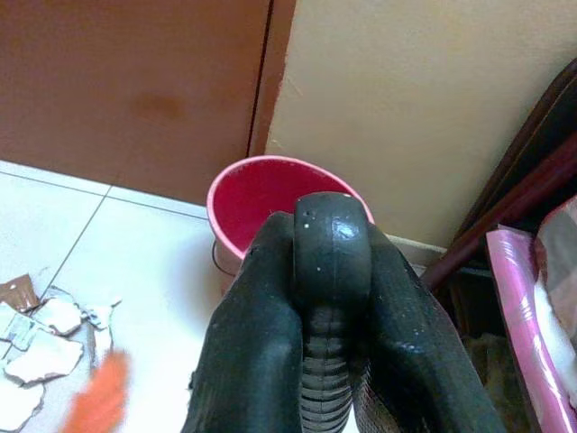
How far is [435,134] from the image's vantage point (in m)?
0.729

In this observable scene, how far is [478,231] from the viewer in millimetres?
730

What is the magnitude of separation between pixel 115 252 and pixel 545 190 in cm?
88.8

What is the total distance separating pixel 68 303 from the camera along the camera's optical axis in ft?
2.448

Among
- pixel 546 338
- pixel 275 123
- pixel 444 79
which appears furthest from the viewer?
pixel 275 123

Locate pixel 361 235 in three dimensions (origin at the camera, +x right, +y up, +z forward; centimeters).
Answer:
(1.3, -0.4, 6.5)

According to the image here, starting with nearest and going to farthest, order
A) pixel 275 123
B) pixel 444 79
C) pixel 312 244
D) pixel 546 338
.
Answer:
pixel 312 244 < pixel 546 338 < pixel 444 79 < pixel 275 123

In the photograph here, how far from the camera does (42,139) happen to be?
2.862ft

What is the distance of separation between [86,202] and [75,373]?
0.423 metres

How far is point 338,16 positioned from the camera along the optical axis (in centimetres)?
59.2

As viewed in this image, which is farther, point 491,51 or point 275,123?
point 275,123

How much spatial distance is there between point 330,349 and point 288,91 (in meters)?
0.688

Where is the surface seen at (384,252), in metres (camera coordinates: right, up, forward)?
(0.019, -0.008, 0.072)

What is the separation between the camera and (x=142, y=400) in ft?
2.254

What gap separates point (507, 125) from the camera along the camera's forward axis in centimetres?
69.2

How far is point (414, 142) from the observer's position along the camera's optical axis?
74.9 cm

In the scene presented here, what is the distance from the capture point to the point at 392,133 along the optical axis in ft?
2.434

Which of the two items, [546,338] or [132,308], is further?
[132,308]

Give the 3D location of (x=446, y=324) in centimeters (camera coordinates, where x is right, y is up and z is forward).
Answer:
(2.6, -1.9, 6.1)

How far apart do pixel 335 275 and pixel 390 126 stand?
2.360 feet

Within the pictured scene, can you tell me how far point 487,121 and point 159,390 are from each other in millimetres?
810

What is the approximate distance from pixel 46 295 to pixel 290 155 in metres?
0.598
